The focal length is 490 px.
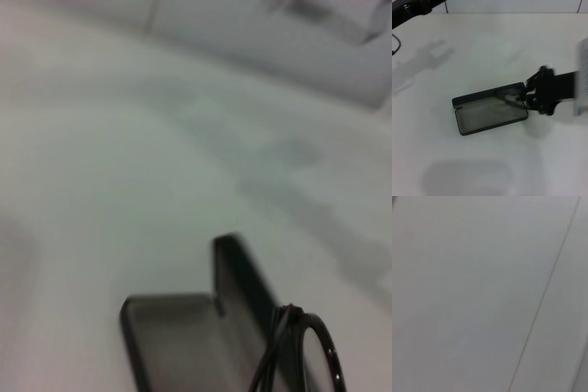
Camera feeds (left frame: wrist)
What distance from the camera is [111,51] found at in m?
0.531

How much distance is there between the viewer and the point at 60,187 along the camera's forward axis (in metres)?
0.346

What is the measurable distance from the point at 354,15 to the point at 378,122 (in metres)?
0.146

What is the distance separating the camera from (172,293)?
1.033 feet

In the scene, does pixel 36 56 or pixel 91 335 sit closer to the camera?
pixel 91 335

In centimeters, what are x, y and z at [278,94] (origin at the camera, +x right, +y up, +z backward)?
(10.3, 12.8, -62.7)

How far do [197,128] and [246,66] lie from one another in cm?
21.2

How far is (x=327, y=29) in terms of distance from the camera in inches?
26.44

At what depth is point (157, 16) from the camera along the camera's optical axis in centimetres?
63.0

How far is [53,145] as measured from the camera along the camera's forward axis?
14.82 inches

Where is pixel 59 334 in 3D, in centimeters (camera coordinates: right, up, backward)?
(-7.3, -7.4, -26.3)

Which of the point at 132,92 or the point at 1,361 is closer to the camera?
the point at 1,361

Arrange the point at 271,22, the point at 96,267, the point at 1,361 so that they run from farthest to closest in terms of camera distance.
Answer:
the point at 271,22, the point at 96,267, the point at 1,361

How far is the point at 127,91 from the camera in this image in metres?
0.483

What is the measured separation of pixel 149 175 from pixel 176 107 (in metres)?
0.125

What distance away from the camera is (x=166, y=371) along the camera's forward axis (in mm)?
271

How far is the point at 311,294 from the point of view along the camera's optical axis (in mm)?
373

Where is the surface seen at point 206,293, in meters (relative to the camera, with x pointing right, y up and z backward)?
(0.007, -0.064, -0.328)

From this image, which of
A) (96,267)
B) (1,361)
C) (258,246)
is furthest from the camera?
(258,246)

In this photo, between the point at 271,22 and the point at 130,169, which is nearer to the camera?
the point at 130,169

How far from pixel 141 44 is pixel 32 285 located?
37.4cm

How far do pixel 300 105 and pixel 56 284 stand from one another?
43.8 centimetres

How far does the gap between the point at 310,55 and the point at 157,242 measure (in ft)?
1.493
